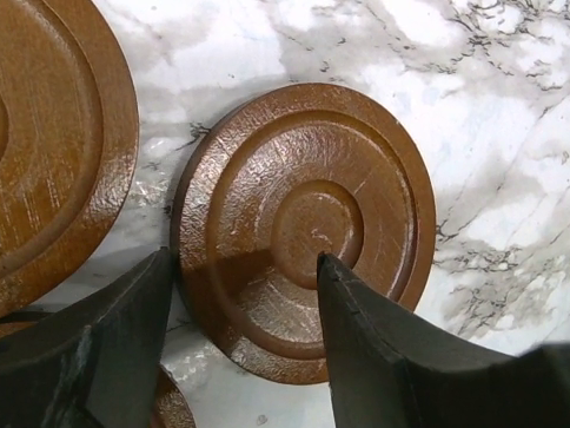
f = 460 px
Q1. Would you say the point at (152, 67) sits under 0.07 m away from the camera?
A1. nope

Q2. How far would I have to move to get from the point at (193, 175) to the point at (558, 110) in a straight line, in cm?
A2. Estimated: 21.0 cm.

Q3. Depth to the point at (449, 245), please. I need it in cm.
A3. 21.7 cm from the camera.

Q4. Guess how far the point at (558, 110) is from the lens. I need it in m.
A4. Looks like 0.251 m.

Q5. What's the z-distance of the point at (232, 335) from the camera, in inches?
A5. It's 6.1 in away.

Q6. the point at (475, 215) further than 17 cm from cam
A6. yep

